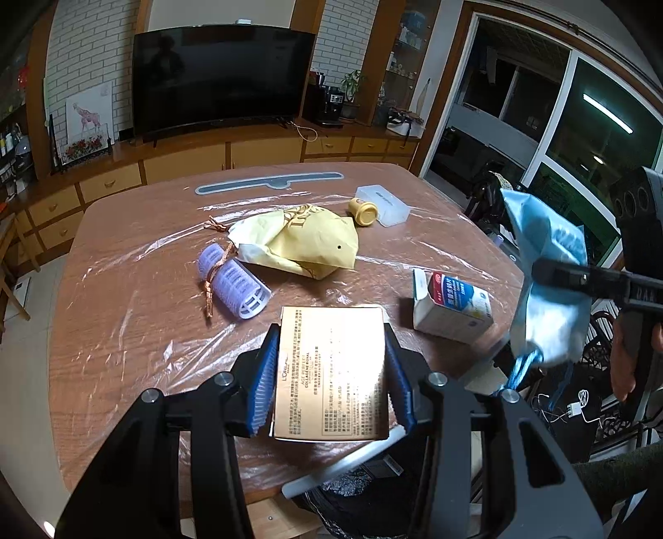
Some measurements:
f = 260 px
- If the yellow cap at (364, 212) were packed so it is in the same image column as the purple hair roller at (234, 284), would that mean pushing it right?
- no
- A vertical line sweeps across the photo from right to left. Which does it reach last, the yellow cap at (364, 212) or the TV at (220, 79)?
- the TV
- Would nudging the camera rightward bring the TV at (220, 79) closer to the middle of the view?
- no
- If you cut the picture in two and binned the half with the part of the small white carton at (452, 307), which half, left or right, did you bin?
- right
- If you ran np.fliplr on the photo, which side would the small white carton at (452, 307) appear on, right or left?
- left
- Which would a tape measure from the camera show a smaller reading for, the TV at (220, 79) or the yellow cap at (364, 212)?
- the yellow cap
